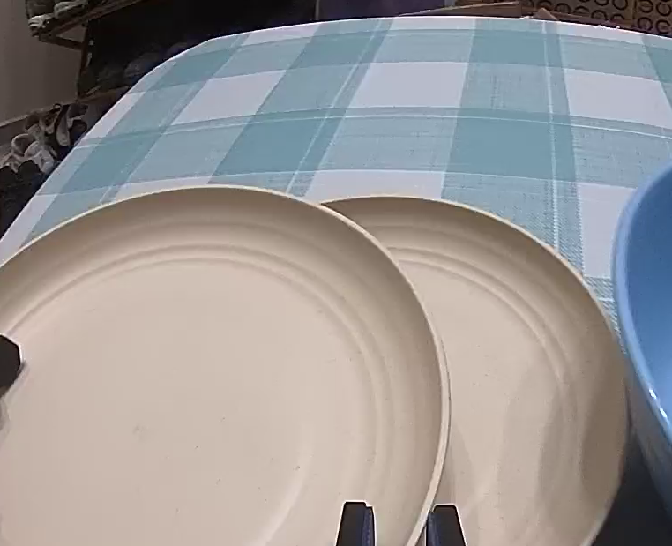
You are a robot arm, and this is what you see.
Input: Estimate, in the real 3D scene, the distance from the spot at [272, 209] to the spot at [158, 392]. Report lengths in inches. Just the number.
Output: 3.1
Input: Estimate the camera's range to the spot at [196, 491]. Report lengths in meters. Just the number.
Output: 0.153
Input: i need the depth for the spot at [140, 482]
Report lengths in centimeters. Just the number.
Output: 15.8
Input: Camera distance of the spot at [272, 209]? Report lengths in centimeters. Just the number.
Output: 20.3
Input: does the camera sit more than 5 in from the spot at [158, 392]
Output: Yes.
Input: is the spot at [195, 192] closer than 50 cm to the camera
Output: Yes.
